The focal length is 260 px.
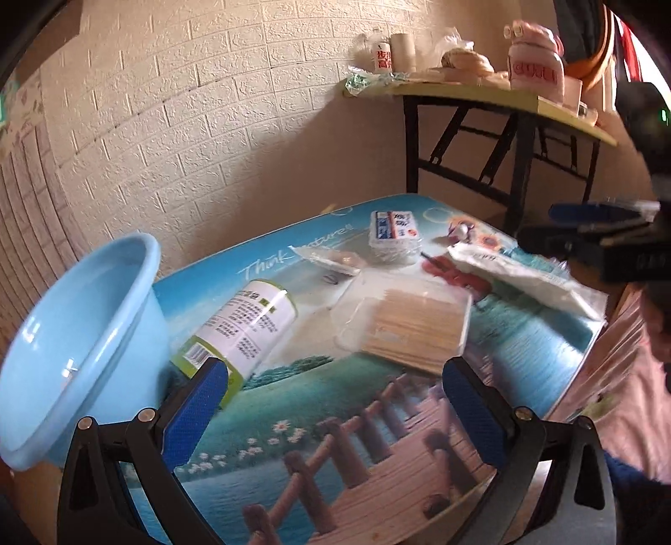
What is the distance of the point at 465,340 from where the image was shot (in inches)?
6.61

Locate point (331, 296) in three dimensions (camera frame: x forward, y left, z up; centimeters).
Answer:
(23.1, 0.3, -1.0)

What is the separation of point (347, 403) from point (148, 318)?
14.3 centimetres

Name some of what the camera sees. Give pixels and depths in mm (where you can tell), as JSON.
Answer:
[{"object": "small labelled box", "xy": [394, 234], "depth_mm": 250}, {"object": "long white packet", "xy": [524, 271], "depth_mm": 188}, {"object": "clear snack bag", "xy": [331, 260]}, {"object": "light blue basin", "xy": [79, 334]}, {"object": "low table", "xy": [319, 419], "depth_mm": 144}]

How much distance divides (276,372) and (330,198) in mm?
715

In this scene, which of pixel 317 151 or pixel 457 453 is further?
pixel 317 151

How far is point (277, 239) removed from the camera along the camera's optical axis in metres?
0.331

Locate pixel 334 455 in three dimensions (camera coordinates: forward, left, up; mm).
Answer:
(124, 0, -98)

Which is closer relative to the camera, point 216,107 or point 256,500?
point 256,500

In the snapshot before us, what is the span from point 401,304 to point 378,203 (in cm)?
23.6

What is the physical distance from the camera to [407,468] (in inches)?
4.39

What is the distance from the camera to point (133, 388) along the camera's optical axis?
11.0cm

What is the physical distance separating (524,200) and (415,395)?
0.519 m

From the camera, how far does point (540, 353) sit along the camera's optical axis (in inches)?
5.73

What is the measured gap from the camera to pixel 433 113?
672 mm

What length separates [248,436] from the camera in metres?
0.137

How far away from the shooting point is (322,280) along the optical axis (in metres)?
0.250

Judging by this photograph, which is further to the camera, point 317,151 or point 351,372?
point 317,151
